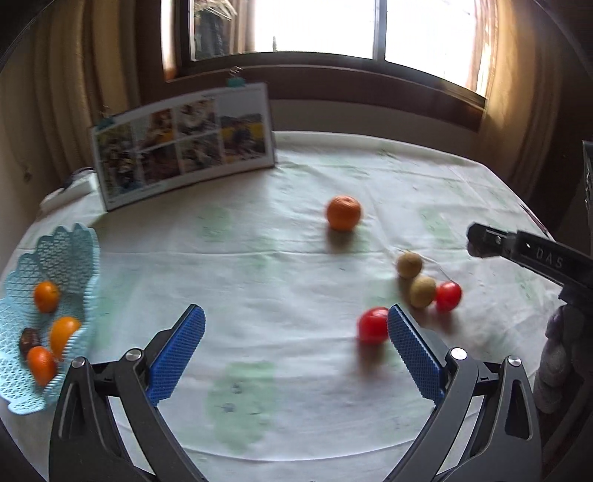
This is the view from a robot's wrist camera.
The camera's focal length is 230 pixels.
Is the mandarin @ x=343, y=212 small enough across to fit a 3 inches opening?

yes

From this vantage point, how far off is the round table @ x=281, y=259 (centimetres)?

approximately 21.1 centimetres

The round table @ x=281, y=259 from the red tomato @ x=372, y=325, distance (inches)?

approximately 4.1 inches

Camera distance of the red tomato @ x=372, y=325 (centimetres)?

approximately 14.1 centimetres

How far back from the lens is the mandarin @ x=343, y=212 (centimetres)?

approximately 22.6 centimetres

